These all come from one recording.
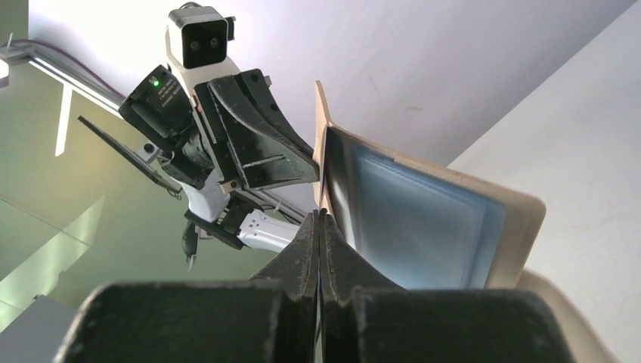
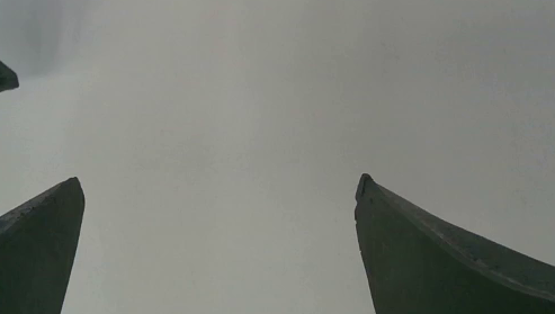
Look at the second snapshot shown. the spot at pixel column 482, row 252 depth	9.7 centimetres
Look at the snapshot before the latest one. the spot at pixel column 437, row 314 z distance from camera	3.1 centimetres
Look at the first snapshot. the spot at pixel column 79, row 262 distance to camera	157.9 centimetres
